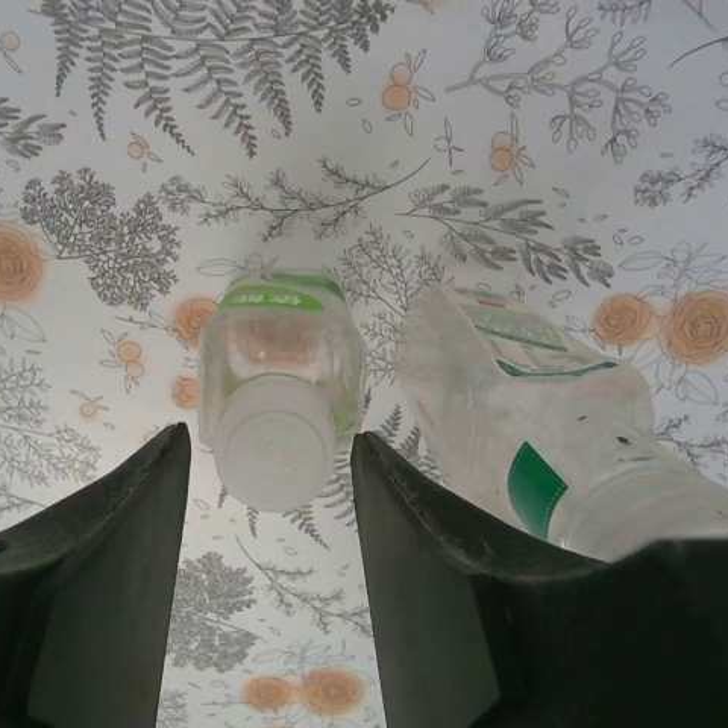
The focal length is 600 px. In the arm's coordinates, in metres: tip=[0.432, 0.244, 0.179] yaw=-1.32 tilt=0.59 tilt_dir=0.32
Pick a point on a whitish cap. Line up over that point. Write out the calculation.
Whitish cap: at (276, 433)
Spot straight below the gripper: (270, 428)
Error right in the image ≈ 0.002 m
Error up in the image ≈ -0.001 m
Image right, in the arm's axes = (cos(yaw), sin(yaw)) = (cos(-1.32), sin(-1.32)) = (0.248, -0.969)
Image up, in the arm's axes = (-sin(yaw), cos(yaw)) = (0.969, 0.248)
Move = error right × image right + error up × image up = 0.002 × (0.248, -0.969) + (-0.001) × (0.969, 0.248) = (0.000, -0.002) m
Target = tip + move = (0.432, 0.244) + (0.000, -0.002) = (0.432, 0.242) m
Distance to move = √(0.000² + (-0.002)²) = 0.002 m
Lined up before moving (within 0.02 m)? 0.002 < 0.02, so yes
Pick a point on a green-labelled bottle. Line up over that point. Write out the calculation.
Green-labelled bottle: at (276, 342)
Spot straight below the gripper: (270, 428)
Error right in the image ≈ 0.000 m
Error up in the image ≈ 0.011 m
Image right, in the arm's axes = (cos(yaw), sin(yaw)) = (cos(-1.32), sin(-1.32)) = (0.248, -0.969)
Image up, in the arm's axes = (-sin(yaw), cos(yaw)) = (0.969, 0.248)
Move = error right × image right + error up × image up = 0.000 × (0.248, -0.969) + 0.011 × (0.969, 0.248) = (0.011, 0.003) m
Target = tip + move = (0.432, 0.244) + (0.011, 0.003) = (0.443, 0.247) m
Distance to move = √(0.011² + 0.003²) = 0.011 m
Lined up before moving (within 0.02 m)? 0.011 < 0.02, so yes
